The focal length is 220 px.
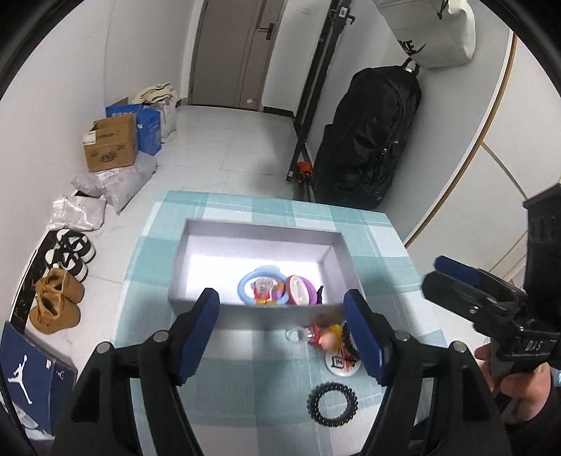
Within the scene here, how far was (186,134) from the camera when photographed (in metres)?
1.412

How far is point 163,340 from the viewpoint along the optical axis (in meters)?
0.068

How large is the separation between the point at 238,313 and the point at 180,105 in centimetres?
259.2

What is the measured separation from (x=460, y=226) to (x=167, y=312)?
2.190ft

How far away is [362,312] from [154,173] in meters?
1.240

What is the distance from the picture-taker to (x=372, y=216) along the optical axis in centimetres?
40.8

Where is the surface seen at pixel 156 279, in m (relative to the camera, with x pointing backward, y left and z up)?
(-0.220, 0.144, -0.047)

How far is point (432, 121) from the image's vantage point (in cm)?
35.4

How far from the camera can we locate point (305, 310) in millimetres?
184

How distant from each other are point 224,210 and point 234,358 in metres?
0.218

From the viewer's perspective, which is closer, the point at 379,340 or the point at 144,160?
the point at 379,340

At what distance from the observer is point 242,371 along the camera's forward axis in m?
0.179

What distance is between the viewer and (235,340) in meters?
0.200

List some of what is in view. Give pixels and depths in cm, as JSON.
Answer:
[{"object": "checked table", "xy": [245, 351], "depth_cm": 19.4}]

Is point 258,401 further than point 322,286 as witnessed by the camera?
No

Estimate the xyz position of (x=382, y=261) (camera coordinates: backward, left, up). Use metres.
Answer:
(-0.326, -0.168, -0.037)

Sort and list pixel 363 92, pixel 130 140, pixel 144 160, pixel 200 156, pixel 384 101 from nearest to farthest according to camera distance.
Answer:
pixel 384 101 → pixel 363 92 → pixel 130 140 → pixel 144 160 → pixel 200 156

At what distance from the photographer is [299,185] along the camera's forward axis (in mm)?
1178
